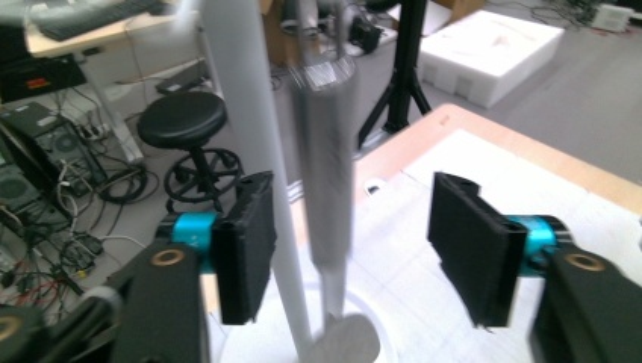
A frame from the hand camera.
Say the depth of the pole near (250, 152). I'd say 14.4cm.
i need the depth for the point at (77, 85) I'd say 216.7cm.
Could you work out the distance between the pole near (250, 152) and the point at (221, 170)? About 142.9cm apart.
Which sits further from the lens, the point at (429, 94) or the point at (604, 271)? The point at (429, 94), I'd say.
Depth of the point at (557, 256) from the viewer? I'd estimate 6.6cm.
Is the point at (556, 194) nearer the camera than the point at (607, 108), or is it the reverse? The point at (556, 194) is nearer the lens.
